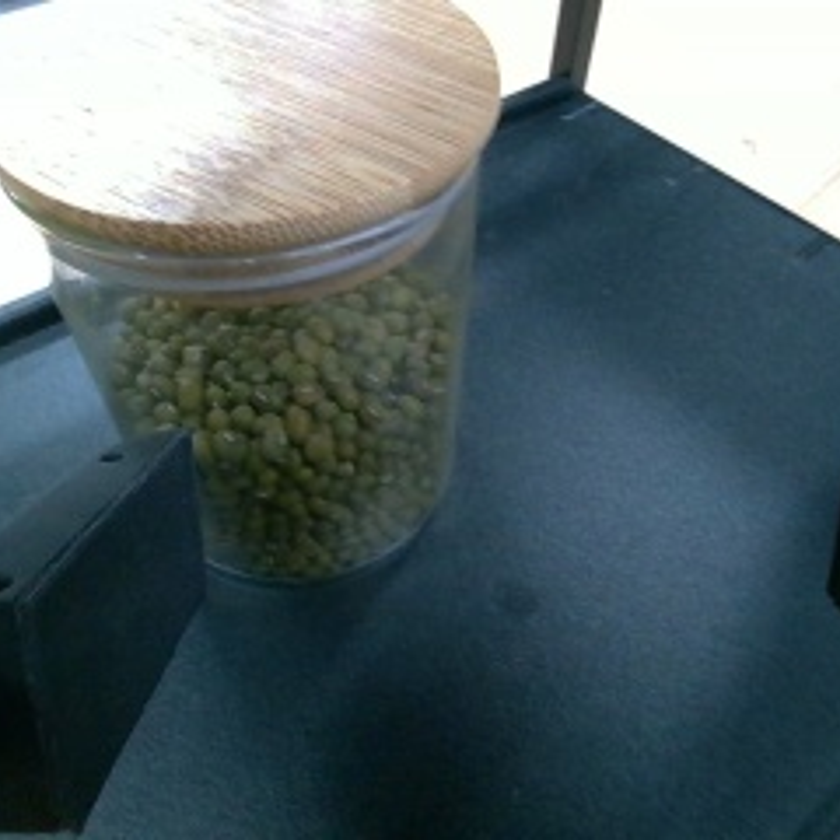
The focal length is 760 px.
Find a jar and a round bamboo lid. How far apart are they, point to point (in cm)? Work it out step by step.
Jar: pixel (239, 173), depth ≈ 8.4 cm
Round bamboo lid: pixel (239, 127), depth ≈ 8.8 cm
Offset across the image ≈ 0.7 cm
Depth offset = 8.8 − 8.4 = 0.4 cm
Straight-line distance = √(offset across the image² + depth offset²) = √(0.7² + 0.4²) = 0.8 cm
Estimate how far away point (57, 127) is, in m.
0.087
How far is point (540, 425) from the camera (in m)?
0.173
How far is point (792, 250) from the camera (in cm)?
21.5
